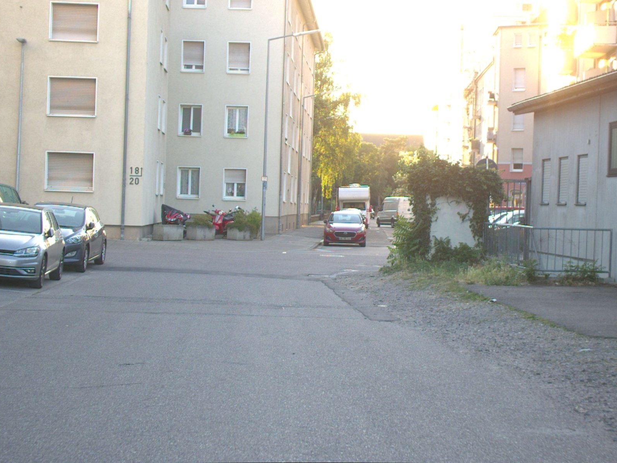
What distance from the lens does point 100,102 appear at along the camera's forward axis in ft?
161

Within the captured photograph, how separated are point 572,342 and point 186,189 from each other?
51.6 metres

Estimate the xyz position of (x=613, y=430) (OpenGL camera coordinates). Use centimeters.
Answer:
(216, -140, -938)

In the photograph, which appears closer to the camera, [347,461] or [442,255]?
[347,461]

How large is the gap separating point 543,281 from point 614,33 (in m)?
40.3

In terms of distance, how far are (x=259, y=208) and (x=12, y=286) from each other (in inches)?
1666

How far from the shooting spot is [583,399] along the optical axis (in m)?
10.8

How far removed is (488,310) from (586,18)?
57.0 metres

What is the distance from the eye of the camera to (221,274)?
98.9 feet

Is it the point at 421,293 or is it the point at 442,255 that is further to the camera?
the point at 442,255

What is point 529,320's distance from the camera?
58.9ft

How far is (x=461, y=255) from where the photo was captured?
31.2 metres

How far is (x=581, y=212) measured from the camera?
27741 millimetres

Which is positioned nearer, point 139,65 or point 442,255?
point 442,255

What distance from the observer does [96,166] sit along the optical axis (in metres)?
49.2

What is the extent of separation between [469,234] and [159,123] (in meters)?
20.9

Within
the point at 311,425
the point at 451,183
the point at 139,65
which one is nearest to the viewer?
the point at 311,425

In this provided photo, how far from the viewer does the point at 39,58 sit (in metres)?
48.7

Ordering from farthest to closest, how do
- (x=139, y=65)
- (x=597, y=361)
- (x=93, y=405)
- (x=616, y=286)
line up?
(x=139, y=65), (x=616, y=286), (x=597, y=361), (x=93, y=405)

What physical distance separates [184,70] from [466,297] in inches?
1774

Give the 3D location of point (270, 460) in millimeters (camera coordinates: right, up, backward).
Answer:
(-233, -1389, -8087)

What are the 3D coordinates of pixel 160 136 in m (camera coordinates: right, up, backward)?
(-5.67, 3.62, -50.47)

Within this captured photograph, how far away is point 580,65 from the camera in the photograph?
72.9 metres
